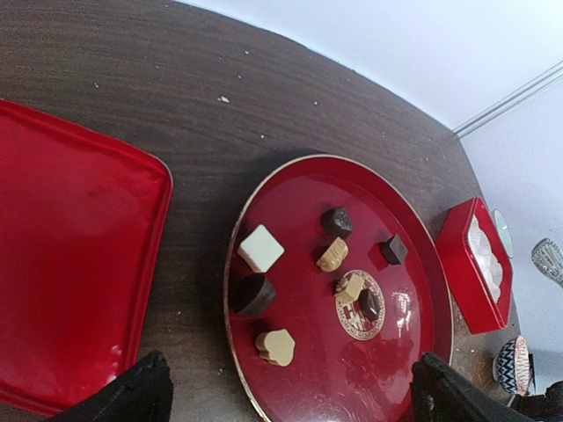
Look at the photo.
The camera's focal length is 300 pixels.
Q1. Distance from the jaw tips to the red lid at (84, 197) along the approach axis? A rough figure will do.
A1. ~10 centimetres.

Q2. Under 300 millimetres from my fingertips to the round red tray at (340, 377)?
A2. Yes.

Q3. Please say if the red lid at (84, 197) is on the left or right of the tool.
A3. Left.

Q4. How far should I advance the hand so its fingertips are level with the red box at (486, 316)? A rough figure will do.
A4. ~22 centimetres.

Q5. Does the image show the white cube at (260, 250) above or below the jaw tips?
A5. Above.

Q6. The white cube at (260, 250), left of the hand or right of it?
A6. Left.

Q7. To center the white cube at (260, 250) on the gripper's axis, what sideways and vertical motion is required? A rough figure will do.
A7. Left 2 centimetres; down 2 centimetres.

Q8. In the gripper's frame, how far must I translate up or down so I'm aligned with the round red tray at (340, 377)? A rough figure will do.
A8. Down 13 centimetres.

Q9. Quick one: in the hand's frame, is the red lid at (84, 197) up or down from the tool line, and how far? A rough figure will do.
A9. Up 3 centimetres.

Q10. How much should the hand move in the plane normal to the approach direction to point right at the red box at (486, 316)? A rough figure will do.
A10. Right 30 centimetres; down 20 centimetres.

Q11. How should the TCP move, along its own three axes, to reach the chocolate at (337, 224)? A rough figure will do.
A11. Right 4 centimetres; down 3 centimetres; forward 19 centimetres.

